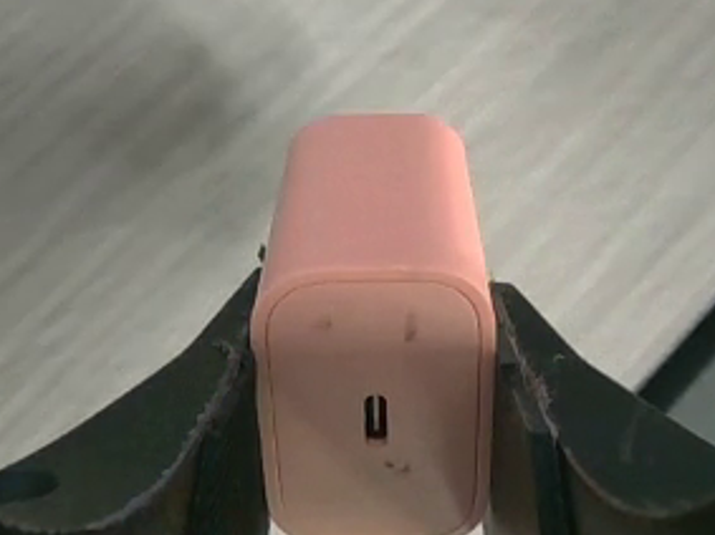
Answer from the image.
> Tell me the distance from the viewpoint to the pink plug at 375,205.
12.0 cm
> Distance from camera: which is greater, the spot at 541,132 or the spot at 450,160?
the spot at 541,132
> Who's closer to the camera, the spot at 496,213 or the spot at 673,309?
the spot at 496,213
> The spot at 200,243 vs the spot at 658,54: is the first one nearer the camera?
yep
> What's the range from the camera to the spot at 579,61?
20.9 cm
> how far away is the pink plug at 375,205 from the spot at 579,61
10.7 cm
